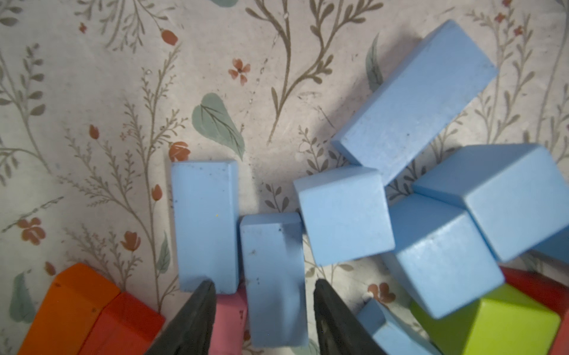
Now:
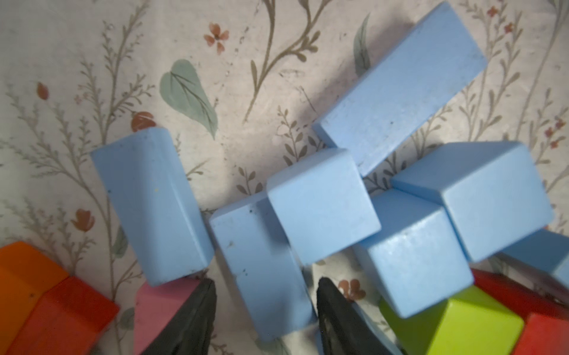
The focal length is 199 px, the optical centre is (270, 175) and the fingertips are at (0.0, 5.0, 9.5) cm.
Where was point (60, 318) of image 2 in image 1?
[118, 330]
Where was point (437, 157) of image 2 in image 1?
[456, 161]
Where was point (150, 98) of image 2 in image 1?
[184, 129]
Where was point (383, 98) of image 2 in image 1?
[398, 112]
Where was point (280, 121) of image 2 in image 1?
[302, 139]
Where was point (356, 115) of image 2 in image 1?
[373, 130]
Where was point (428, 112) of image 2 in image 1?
[443, 122]
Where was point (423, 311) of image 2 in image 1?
[456, 311]
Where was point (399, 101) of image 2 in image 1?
[413, 114]
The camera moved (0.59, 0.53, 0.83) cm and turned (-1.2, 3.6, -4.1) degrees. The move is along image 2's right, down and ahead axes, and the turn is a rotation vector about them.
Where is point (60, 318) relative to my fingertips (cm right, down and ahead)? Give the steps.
In image 1: (118, 330)
Lens distortion: small
Corrected for the turn = (118, 330) rotated by (1.2, -3.6, 4.1) degrees = (89, 319)
Parallax in x = 89 - 60 = 29 px
Pixels from centre = 89 - 270 = -181 px
Depth = (focal length * move right - pixels from centre * move ahead) / parallax = (199 * 0.59 - (-181) * 0.83) / 29 = (117.41 - (-150.23)) / 29 = 267.64 / 29 = 9.2 cm
Right of the camera ≈ -9.7 cm
Down from the camera ≈ 6.3 cm
Offset = (right, down, depth) - fingertips = (-9.7, 6.3, 9.2) - (0.0, 5.0, 9.5) = (-9.7, 1.3, -0.3) cm
Is that point where the fingertips would close? no
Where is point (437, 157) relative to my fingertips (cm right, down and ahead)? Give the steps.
In image 1: (456, 161)
Lens distortion: small
Corrected for the turn = (456, 161) rotated by (1.2, -3.6, 4.1) degrees = (435, 170)
Parallax in y = 170 - 157 = 13 px
Pixels from centre = 170 - 175 = -5 px
Depth = (focal length * move down - pixels from centre * move ahead) / parallax = (199 * 0.53 - (-5) * 0.83) / 13 = (105.47 - (-4.15)) / 13 = 109.62 / 13 = 8.4 cm
Right of the camera = (x - centre x) * depth / focal length = (437 - 270) * 8.4 / 199 = 7.0 cm
Down from the camera = (y - centre y) * depth / focal length = (157 - 175) * 8.4 / 199 = -0.8 cm
Offset = (right, down, depth) - fingertips = (7.0, -0.8, 8.4) - (0.0, 5.0, 9.5) = (7.0, -5.8, -1.1) cm
Is that point where the fingertips would close? no
